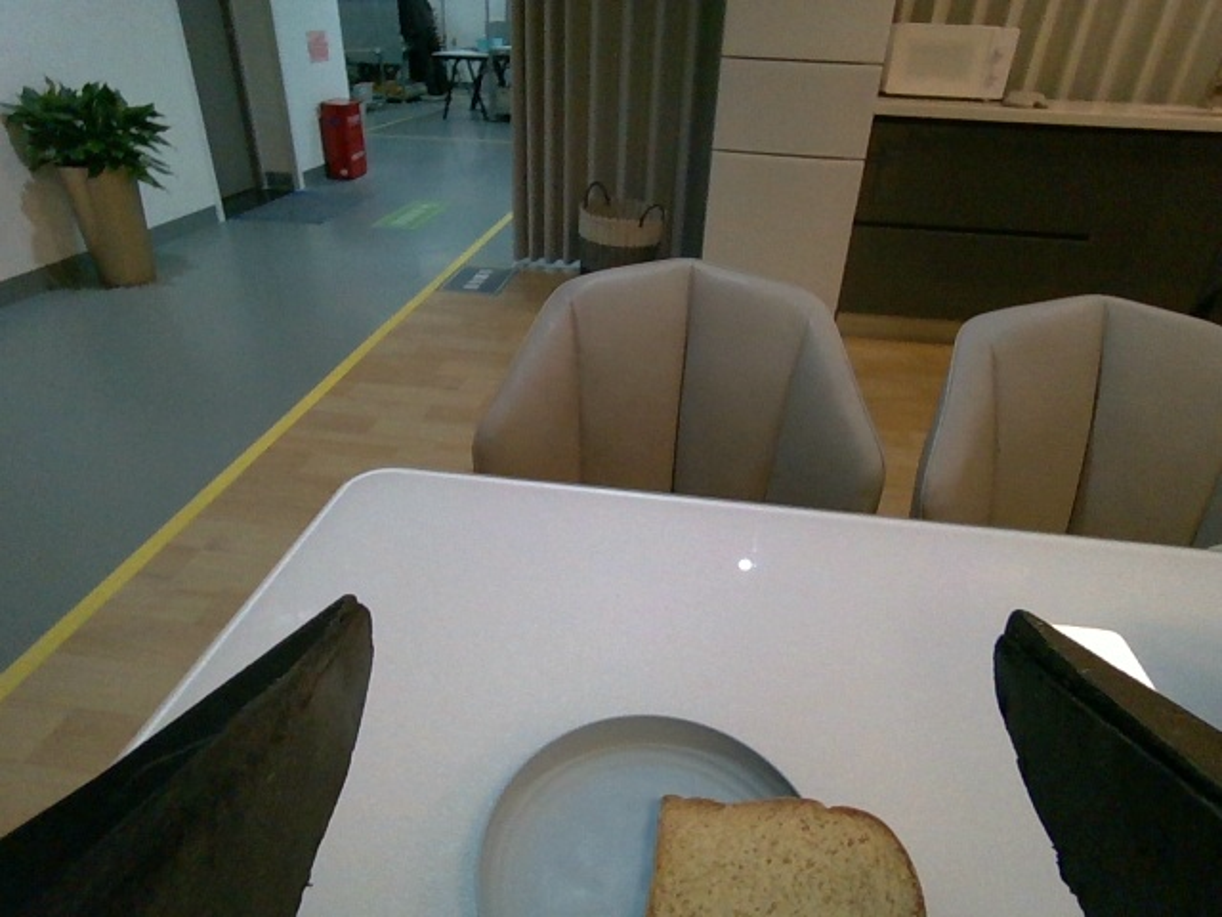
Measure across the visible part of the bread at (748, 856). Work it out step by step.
True span ≈ 13.5 cm
Edges: (655, 856), (907, 856)
Apparent span = 907 − 655 = 252 px
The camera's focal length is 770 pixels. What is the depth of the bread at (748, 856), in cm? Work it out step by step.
Distance = focal length × true span ÷ apparent span = 770 × 13.5 ÷ 252 = 41.2 cm
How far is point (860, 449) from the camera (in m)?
0.842
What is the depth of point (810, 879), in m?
0.399
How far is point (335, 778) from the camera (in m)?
0.090
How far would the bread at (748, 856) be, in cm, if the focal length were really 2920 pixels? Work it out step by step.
Distance = focal length × true span ÷ apparent span = 2920 × 13.5 ÷ 252 = 156.4 cm
